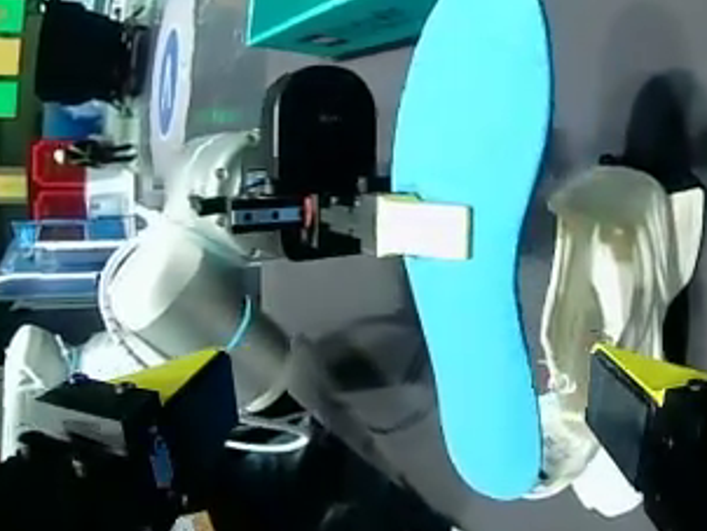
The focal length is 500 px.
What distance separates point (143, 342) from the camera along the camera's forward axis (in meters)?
0.386

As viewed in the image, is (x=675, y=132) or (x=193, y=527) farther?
(x=193, y=527)

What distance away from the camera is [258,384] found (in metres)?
0.437

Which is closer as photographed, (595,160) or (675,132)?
(675,132)

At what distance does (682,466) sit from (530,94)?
0.144 m

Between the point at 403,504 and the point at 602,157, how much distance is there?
2.032 metres

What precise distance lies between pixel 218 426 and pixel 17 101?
7993 millimetres

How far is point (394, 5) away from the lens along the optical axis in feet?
1.401

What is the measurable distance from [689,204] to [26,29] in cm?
800.2

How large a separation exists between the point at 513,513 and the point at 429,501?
0.155 m

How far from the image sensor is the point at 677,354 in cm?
32.7

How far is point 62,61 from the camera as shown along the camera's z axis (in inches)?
207.39

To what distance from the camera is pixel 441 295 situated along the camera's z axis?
0.725ft

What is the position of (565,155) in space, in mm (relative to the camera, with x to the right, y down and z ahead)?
(185, -93, 399)

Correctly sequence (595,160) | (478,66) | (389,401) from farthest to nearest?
(389,401) > (595,160) > (478,66)

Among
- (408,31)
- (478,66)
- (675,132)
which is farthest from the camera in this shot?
(408,31)

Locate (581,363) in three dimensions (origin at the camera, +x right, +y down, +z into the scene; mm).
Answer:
(160, 76, 326)

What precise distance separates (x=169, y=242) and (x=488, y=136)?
29.1cm

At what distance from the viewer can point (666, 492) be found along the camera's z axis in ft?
0.232

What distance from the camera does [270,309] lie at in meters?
1.012

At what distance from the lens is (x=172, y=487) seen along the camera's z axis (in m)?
0.087

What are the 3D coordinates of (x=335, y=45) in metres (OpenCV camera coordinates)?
(-0.028, -0.291, 0.615)

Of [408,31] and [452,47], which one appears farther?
[408,31]
